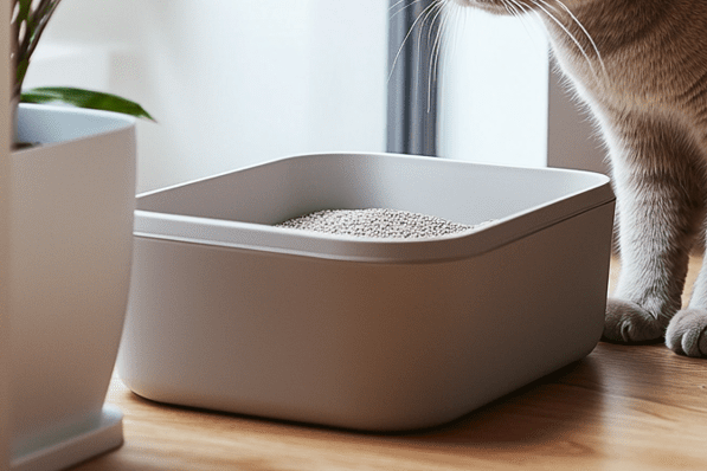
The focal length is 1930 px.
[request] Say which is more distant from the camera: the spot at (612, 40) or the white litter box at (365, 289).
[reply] spot at (612, 40)
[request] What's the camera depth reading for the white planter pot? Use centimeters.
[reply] 111
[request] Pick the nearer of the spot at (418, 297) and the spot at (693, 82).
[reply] spot at (418, 297)
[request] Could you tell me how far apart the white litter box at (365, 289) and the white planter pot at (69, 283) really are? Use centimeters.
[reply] 18
